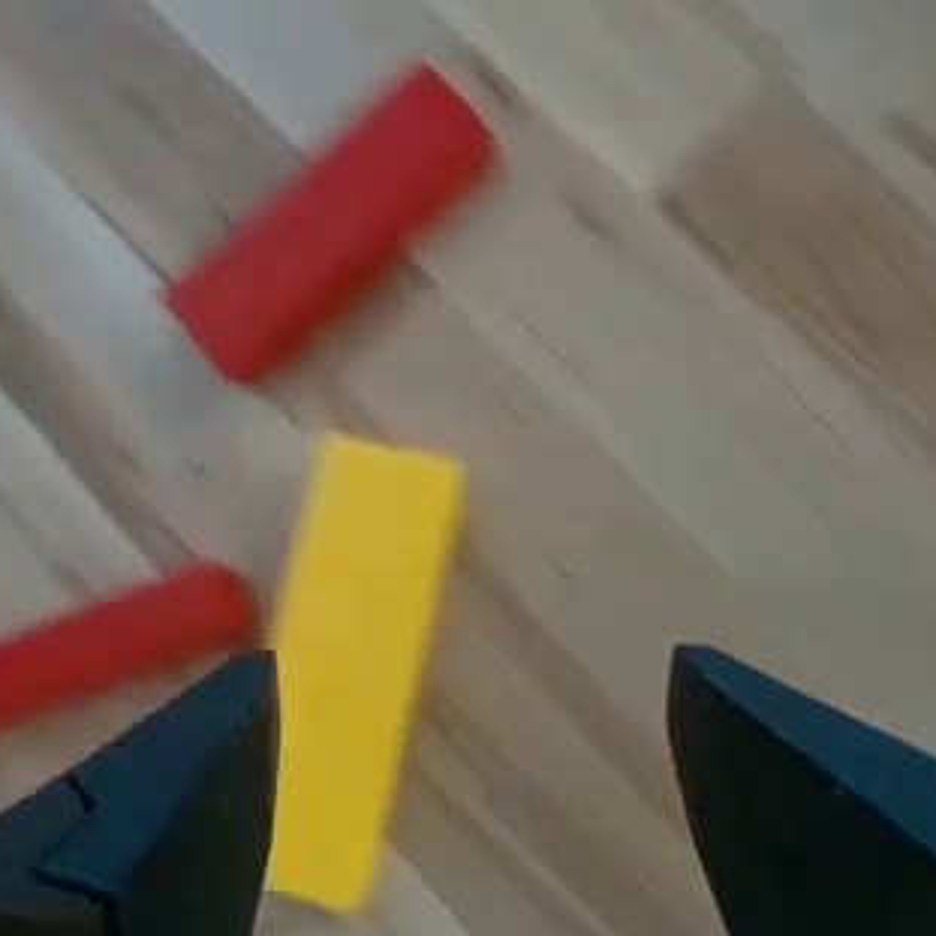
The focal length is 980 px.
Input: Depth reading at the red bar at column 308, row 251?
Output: Depth: 8.1 inches.
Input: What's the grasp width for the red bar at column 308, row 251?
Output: I'd say 1.0 inches.
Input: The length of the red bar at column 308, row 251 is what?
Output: That's around 3.0 inches.
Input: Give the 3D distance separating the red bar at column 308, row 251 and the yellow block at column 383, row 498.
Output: About 2.2 inches apart.
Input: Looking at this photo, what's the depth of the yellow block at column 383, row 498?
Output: Roughly 7.7 inches.
